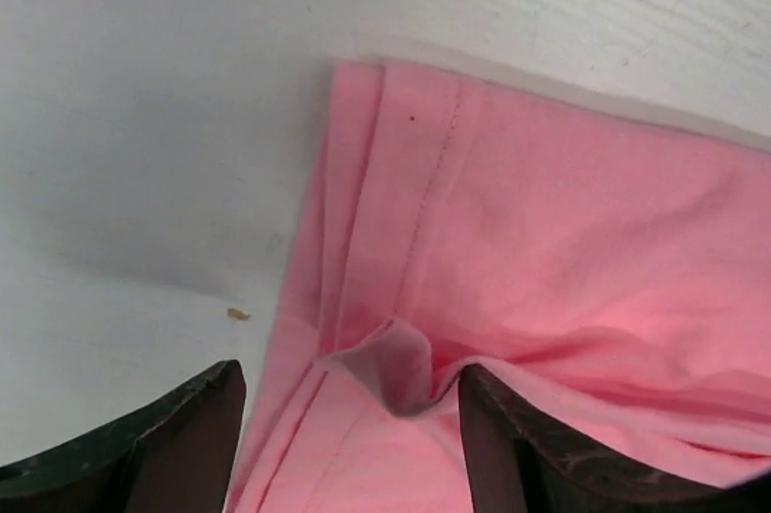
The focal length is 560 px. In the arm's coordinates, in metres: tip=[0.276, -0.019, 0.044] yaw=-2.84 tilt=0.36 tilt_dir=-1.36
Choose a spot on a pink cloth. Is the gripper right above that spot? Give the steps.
Pink cloth: at (639, 272)
Going straight down, the gripper lands at: (349, 332)
Gap right in the image: about 0.082 m
Gap up in the image: about 0.019 m
Image right, in the arm's axes = (cos(yaw), sin(yaw)) = (cos(-2.84), sin(-2.84)) = (-0.955, -0.297)
Image up, in the arm's axes = (-sin(yaw), cos(yaw)) = (0.297, -0.955)
Move = gap right * image right + gap up * image up = 0.082 * (-0.955, -0.297) + 0.019 * (0.297, -0.955) = (-0.073, -0.042) m
New position = tip + move = (0.276, -0.019) + (-0.073, -0.042) = (0.203, -0.061) m
Length of the move = sqrt((-0.073)^2 + (-0.042)^2) = 0.084 m
Lined up (within 0.02 m)? 0.084 >= 0.02, so no
